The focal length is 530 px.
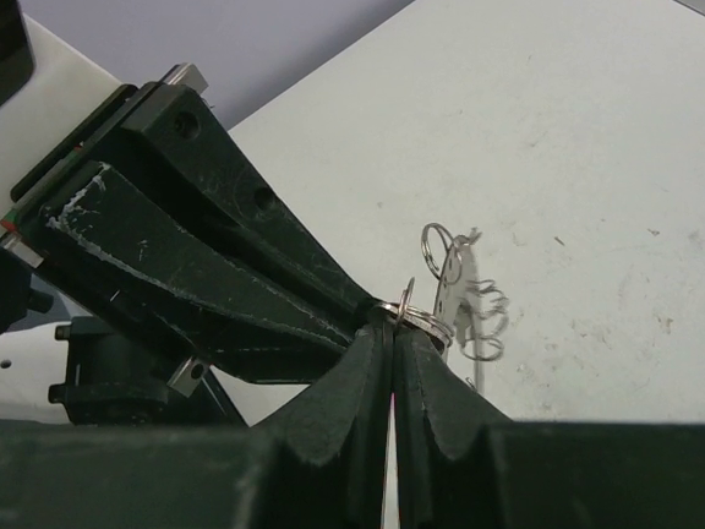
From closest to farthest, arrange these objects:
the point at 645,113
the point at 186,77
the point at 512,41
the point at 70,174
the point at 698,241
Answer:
1. the point at 70,174
2. the point at 186,77
3. the point at 698,241
4. the point at 645,113
5. the point at 512,41

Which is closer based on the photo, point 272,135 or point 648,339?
point 648,339

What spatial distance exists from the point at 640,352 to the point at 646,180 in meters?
0.19

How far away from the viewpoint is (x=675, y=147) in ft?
1.76

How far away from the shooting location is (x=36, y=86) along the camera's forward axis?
155mm

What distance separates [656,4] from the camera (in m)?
0.63

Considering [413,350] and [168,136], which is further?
[168,136]

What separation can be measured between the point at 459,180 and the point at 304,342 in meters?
0.44

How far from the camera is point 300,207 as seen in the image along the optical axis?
60.7 cm

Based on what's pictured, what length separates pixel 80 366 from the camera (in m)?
0.40

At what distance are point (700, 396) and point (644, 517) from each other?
0.49 metres

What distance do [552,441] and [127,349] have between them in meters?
0.42

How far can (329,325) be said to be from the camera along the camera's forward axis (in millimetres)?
170

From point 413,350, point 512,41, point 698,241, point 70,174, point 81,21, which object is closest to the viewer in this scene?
point 413,350

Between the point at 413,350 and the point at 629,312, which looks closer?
the point at 413,350

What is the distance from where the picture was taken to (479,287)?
1.682ft

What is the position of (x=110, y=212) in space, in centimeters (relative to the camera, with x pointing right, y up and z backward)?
(-6.5, 1.4, -14.9)

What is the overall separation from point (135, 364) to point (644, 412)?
0.41m

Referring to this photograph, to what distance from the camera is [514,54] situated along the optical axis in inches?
25.30

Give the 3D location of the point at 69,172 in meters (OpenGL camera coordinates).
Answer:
(-0.076, 0.025, -0.151)

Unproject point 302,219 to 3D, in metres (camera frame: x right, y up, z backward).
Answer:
(-0.053, 0.050, -0.599)

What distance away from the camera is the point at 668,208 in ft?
1.66

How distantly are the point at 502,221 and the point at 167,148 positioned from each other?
0.44 meters
